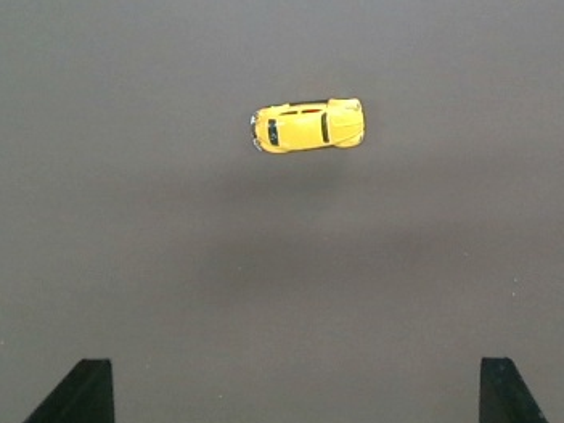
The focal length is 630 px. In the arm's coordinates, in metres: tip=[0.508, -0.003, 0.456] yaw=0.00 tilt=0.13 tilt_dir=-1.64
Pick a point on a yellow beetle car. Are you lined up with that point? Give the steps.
Yellow beetle car: at (298, 126)
Spot straight below the gripper: (330, 93)
Offset right in the image: about -0.031 m
Offset up in the image: about -0.025 m
Image right, in the arm's axes = (cos(yaw), sin(yaw)) = (cos(0.00), sin(0.00)) = (1.000, 0.000)
Image up, in the arm's axes = (-sin(yaw), cos(yaw)) = (0.000, 1.000)
Move = offset right * image right + offset up * image up = -0.031 * (1.000, 0.000) + (-0.025) * (0.000, 1.000) = (-0.031, -0.025) m
Goal = tip + move = (0.508, -0.003) + (-0.031, -0.025) = (0.477, -0.028) m
Length of the move = sqrt((-0.031)^2 + (-0.025)^2) = 0.040 m
Lined up (within 0.02 m)? 0.040 >= 0.02, so no
